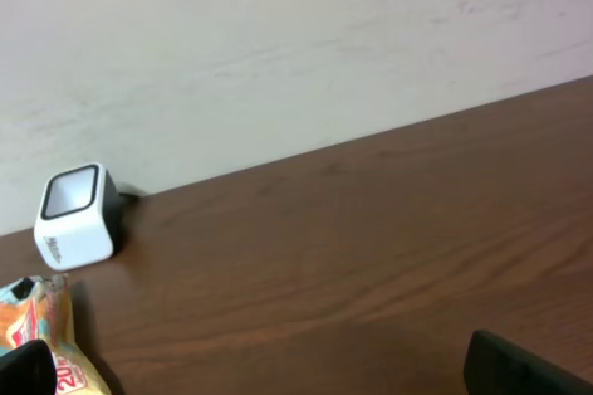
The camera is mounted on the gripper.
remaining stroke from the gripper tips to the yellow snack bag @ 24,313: 9.2 inches
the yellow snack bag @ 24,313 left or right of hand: left
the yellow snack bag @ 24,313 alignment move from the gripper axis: left 8.3 inches, then down 6.3 inches
